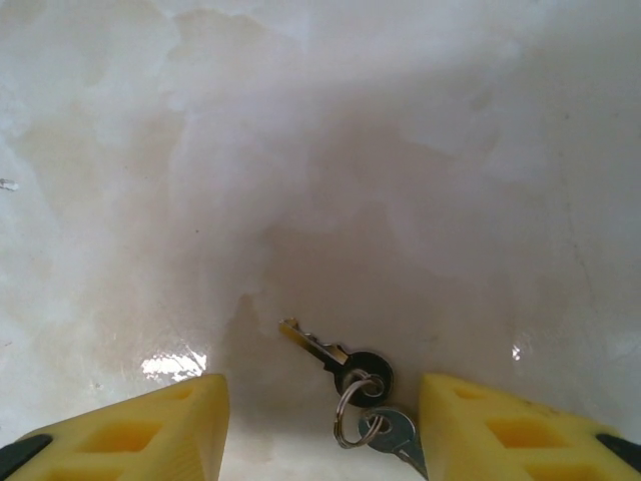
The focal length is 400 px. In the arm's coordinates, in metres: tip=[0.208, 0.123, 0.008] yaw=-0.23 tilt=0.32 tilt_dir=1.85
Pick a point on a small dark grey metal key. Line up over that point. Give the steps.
Small dark grey metal key: at (336, 359)
Where the gripper would land: (324, 391)
Error right in the image ≈ 0.002 m
Error up in the image ≈ 0.009 m
Image right, in the arm's axes = (cos(yaw), sin(yaw)) = (cos(-0.23), sin(-0.23)) = (0.974, -0.228)
Image up, in the arm's axes = (-sin(yaw), cos(yaw)) = (0.228, 0.974)
Move = error right × image right + error up × image up = 0.002 × (0.974, -0.228) + 0.009 × (0.228, 0.974) = (0.004, 0.008) m
New position = tip + move = (0.208, 0.123) + (0.004, 0.008) = (0.212, 0.131) m
Distance to move = √(0.004² + 0.008²) = 0.009 m
Lined up to begin with (within 0.02 m)? 0.009 < 0.02, so yes
